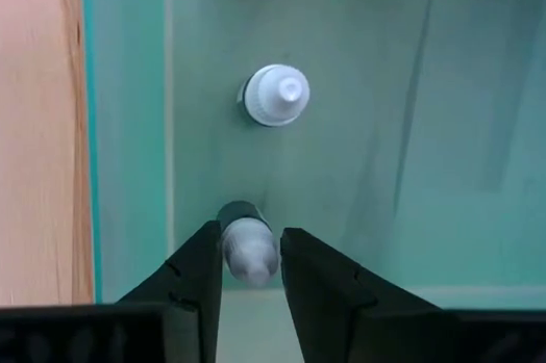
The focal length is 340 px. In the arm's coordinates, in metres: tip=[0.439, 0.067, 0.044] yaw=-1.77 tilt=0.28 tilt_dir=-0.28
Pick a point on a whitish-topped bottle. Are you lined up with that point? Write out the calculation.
Whitish-topped bottle: at (249, 247)
Going straight down, the gripper lands at: (256, 237)
Gap right in the image: about -0.003 m
Gap up in the image: about -0.001 m
Image right, in the arm's axes = (cos(yaw), sin(yaw)) = (cos(-1.77), sin(-1.77)) = (-0.198, -0.980)
Image up, in the arm's axes = (-sin(yaw), cos(yaw)) = (0.980, -0.198)
Move = gap right * image right + gap up * image up = -0.003 * (-0.198, -0.980) + (-0.001) * (0.980, -0.198) = (0.000, 0.003) m
New position = tip + move = (0.439, 0.067) + (0.000, 0.003) = (0.439, 0.070) m
Distance to move = sqrt(0.000^2 + 0.003^2) = 0.003 m
Lined up (within 0.02 m)? 0.003 < 0.02, so yes
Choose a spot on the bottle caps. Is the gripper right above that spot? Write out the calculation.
Bottle caps: at (276, 95)
Going straight down, the gripper lands at: (256, 237)
Gap right in the image: about 0.003 m
Gap up in the image: about 0.041 m
Image right, in the arm's axes = (cos(yaw), sin(yaw)) = (cos(-1.77), sin(-1.77)) = (-0.198, -0.980)
Image up, in the arm's axes = (-sin(yaw), cos(yaw)) = (0.980, -0.198)
Move = gap right * image right + gap up * image up = 0.003 * (-0.198, -0.980) + 0.041 * (0.980, -0.198) = (0.040, -0.011) m
New position = tip + move = (0.439, 0.067) + (0.040, -0.011) = (0.479, 0.056) m
Distance to move = sqrt(0.040^2 + (-0.011)^2) = 0.041 m
Lined up (within 0.02 m)? 0.041 >= 0.02, so no
